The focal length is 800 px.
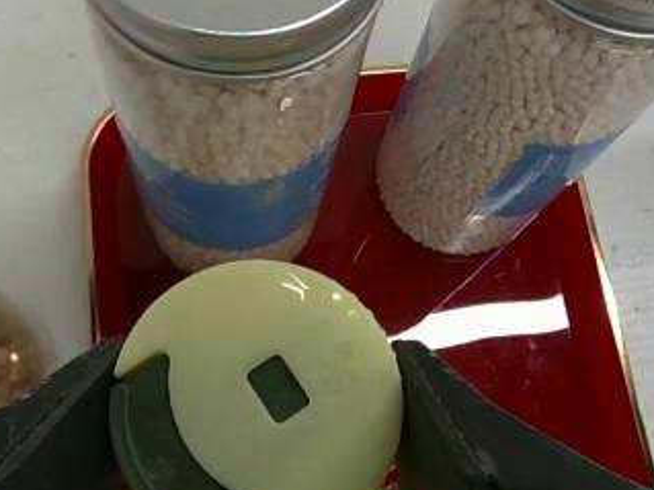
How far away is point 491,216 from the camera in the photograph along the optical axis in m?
0.242

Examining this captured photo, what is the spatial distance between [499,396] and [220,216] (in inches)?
4.83

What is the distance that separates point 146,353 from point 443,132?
11.8 cm

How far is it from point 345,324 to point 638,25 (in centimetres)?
8.0

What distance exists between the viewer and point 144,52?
0.452 ft

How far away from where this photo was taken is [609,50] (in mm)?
158

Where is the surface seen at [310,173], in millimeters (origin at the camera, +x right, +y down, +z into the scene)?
(-4, -18, 198)

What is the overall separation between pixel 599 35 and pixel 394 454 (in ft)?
0.291

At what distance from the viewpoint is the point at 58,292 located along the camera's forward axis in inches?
10.38

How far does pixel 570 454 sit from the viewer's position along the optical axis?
3.60 inches

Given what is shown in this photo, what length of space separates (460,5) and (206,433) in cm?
11.2

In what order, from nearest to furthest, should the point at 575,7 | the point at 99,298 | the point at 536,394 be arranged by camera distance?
1. the point at 575,7
2. the point at 99,298
3. the point at 536,394

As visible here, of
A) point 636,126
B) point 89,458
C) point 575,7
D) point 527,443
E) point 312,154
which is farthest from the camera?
point 636,126

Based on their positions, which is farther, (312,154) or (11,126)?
(11,126)

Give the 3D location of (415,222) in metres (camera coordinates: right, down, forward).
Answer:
(0.029, -0.007, 0.268)

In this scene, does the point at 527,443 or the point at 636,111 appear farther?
the point at 636,111

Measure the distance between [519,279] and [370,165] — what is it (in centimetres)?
6.6

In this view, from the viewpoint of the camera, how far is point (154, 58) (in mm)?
138

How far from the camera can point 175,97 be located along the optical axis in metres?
0.148

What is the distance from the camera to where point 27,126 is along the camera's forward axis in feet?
0.922

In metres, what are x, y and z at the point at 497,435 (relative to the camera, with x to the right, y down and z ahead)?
(0.020, 0.023, 0.095)

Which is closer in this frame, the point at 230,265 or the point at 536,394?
the point at 230,265

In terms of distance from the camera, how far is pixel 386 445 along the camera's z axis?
123 mm
